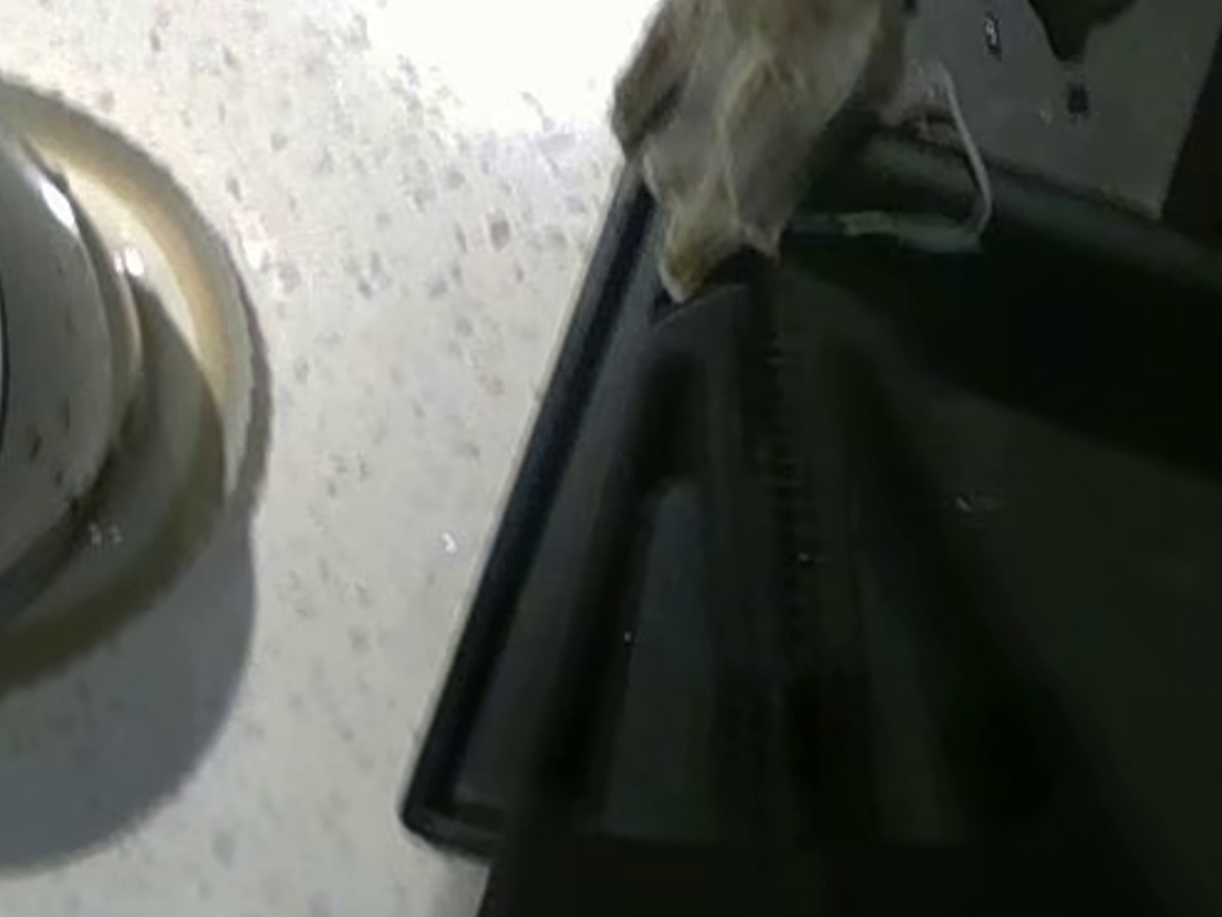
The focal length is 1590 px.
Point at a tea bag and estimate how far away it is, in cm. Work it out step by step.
Position in the image: (762, 78)
Edge pixels: (612, 121), (907, 11)
Apparent span = √((907 - 612)² + (121 - 11)²) = 315 px
Physical span ≈ 3.9 cm
Distance from the camera = focal length · physical span / apparent span = 1590 · 3.9 / 315 = 19.7 cm
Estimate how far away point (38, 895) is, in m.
0.267
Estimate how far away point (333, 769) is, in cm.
26.5
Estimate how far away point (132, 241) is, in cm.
26.9
